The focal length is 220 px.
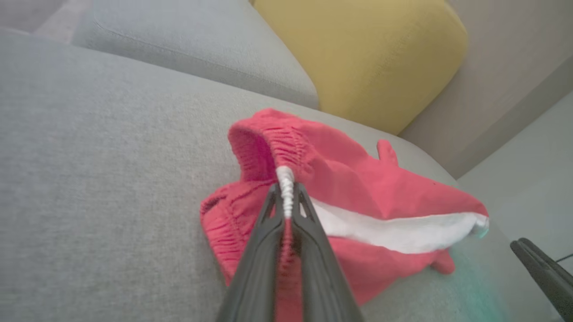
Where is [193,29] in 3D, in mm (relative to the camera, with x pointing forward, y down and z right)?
(457, -302, -199)

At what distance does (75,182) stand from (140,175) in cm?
3.5

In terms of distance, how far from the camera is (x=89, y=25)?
35.8 cm

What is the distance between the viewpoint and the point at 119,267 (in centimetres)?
11.2

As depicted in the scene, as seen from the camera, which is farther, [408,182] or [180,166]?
[408,182]

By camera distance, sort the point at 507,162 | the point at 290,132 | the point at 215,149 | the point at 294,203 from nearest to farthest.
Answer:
the point at 294,203
the point at 290,132
the point at 215,149
the point at 507,162

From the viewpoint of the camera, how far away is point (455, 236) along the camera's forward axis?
8.67 inches

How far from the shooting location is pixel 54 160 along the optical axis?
0.131 metres

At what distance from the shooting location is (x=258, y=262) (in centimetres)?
6.4

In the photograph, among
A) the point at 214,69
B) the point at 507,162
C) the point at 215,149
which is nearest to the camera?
the point at 215,149

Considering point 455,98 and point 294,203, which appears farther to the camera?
point 455,98

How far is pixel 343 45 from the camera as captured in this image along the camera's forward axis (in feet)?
2.077

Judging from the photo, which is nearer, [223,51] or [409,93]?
[223,51]

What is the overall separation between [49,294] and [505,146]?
110.2 cm

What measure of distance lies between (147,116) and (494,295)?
457 mm

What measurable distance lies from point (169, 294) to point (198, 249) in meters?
0.028

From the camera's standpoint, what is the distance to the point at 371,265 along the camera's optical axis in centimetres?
13.5

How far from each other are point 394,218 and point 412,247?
0.101 feet

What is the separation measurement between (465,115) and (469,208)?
555 mm

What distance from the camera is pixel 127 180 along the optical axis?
0.144 m

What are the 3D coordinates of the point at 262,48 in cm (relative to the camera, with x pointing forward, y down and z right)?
(58.0, -32.9, -6.4)

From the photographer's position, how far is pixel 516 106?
1.814 ft

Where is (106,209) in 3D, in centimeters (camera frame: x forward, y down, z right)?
(12.7, 2.3, -10.7)
